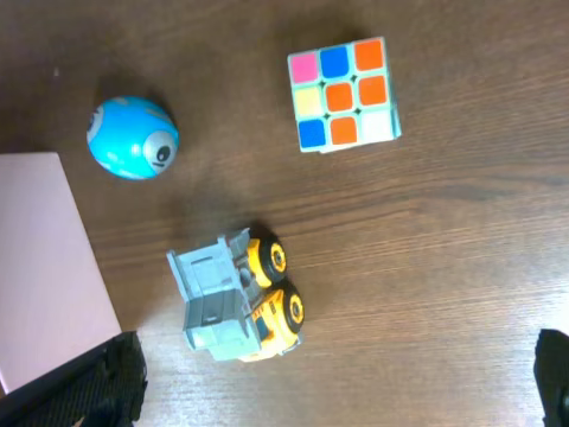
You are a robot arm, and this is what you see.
Question: Placing a thin print of this photo face up on a lightbox and looking down, which side would the blue ball appear on: right or left?
Answer: Left.

Question: If this image were projected onto a thin translucent screen, which side of the blue ball would the colour cube at (341,94) seem to be on, right or left, to someone standing beside the projector?
Answer: Right.

